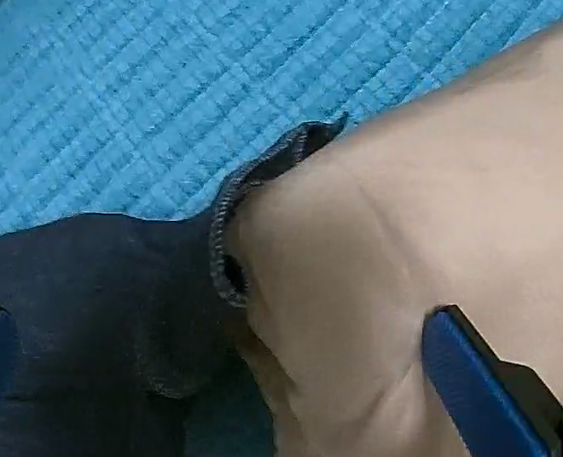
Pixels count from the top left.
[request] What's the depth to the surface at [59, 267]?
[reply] 23.2cm
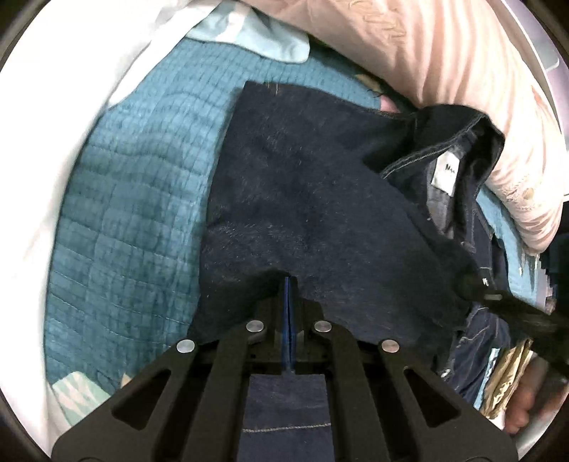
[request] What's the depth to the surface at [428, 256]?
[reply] 14.9cm
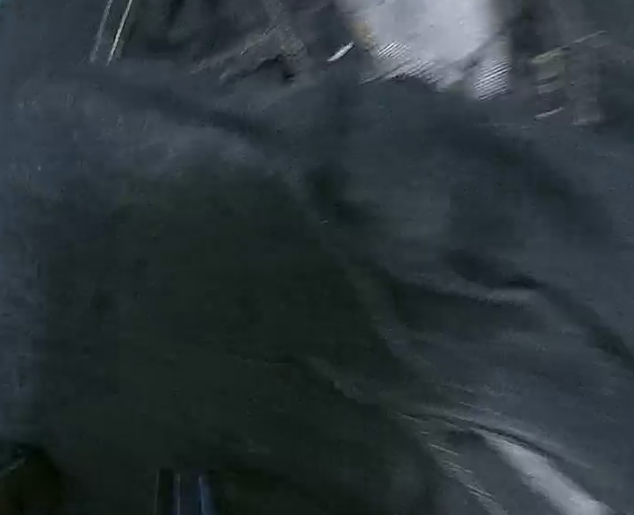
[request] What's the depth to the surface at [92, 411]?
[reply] 15.0cm
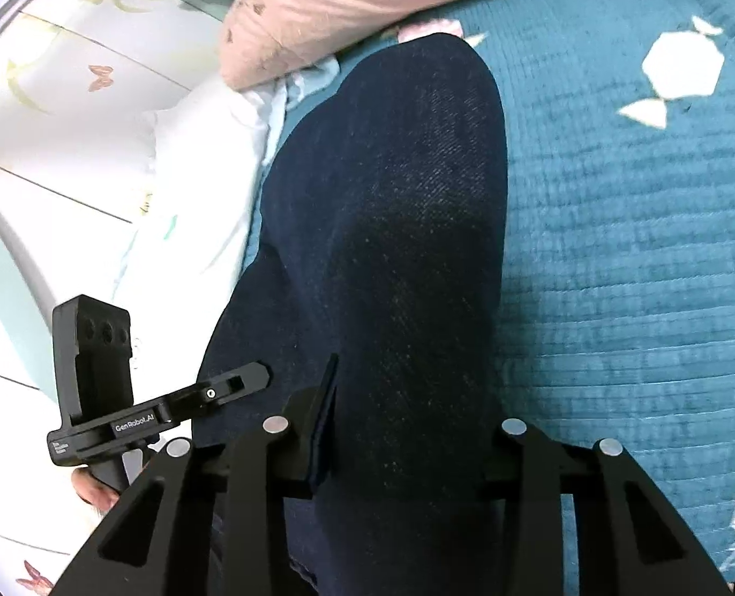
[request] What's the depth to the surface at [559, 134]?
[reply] 18.6cm
